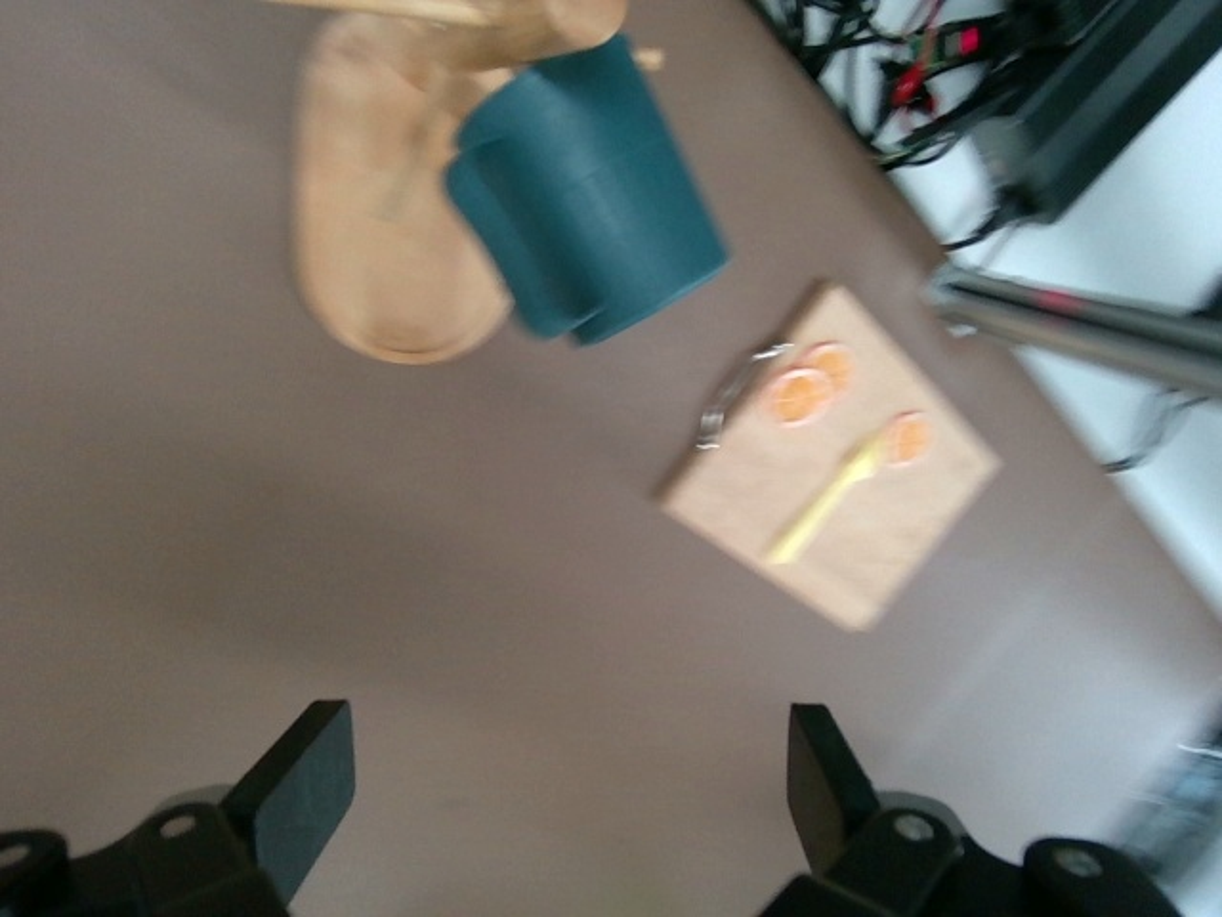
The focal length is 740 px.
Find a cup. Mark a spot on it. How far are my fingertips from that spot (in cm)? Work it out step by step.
Where the fingertips would meet: pixel (570, 746), depth ≈ 16.4 cm
Cup: pixel (583, 201), depth ≈ 27.3 cm
Forward = object depth - fingertip depth = 27.3 - 16.4 = 10.9 cm
Right of the fingertips ≈ -0.2 cm
Down from the fingertips ≈ -16.0 cm
Straight-line distance = √(forward² + right² + down²) = √(10.9² + (-0.2)² + (-16.0)²) = 19.4 cm
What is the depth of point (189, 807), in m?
0.110
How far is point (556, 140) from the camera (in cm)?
26.7
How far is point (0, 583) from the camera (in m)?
0.466
